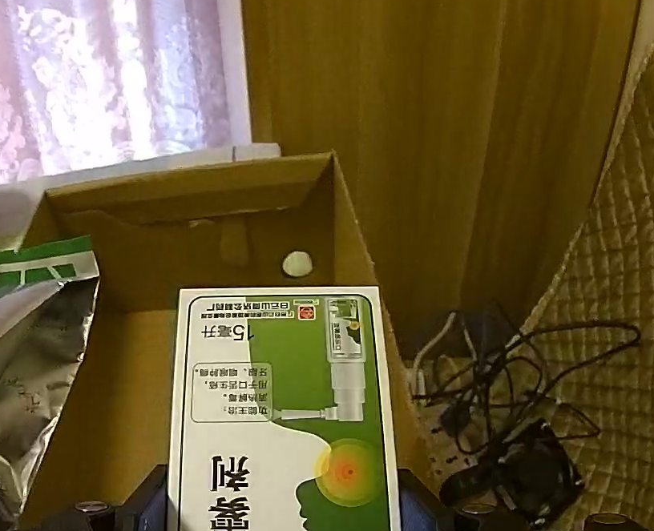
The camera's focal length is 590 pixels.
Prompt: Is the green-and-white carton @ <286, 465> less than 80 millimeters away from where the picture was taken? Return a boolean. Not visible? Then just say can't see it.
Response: false

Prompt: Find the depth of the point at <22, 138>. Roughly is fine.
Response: 1433 millimeters

